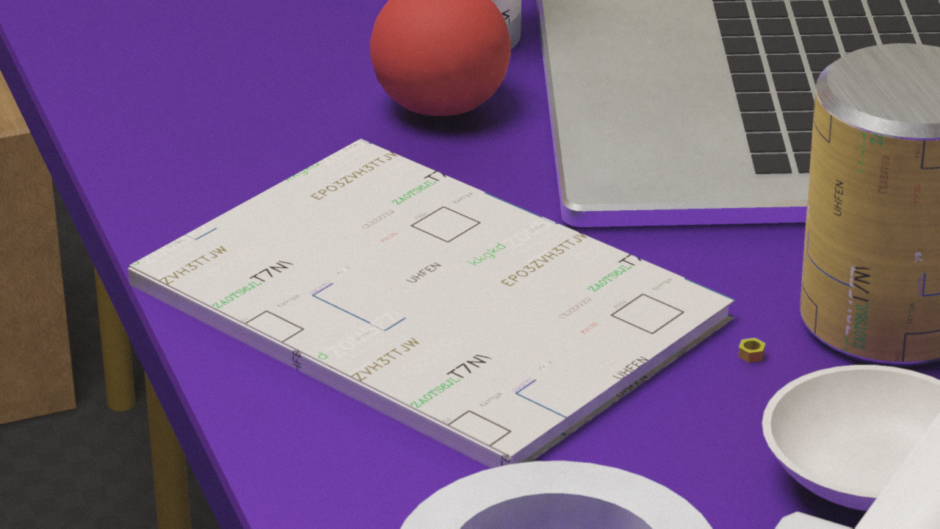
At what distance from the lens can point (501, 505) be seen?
0.920 m

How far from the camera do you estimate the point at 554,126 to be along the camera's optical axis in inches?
46.48

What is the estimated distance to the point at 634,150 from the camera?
115.7 centimetres

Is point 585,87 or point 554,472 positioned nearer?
point 554,472

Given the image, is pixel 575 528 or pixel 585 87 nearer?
pixel 575 528

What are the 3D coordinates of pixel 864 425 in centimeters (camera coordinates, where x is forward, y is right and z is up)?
(99.0, 15.0, -6.1)

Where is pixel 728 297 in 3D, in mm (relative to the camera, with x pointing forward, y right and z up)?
(1059, 105, -14)

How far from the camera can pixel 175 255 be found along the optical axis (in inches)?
42.91

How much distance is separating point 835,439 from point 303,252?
0.803 feet

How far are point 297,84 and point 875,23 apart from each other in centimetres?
28.2

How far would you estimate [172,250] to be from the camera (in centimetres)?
109.3

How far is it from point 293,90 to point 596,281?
0.755 feet

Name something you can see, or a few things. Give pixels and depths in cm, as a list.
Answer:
- book (434, 302): 105.8 cm

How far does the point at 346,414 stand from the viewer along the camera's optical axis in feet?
3.303

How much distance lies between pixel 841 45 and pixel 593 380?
30.7 cm

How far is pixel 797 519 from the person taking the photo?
0.670m

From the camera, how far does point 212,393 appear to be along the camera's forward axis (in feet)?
3.345

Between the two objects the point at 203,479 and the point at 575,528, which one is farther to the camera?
the point at 203,479
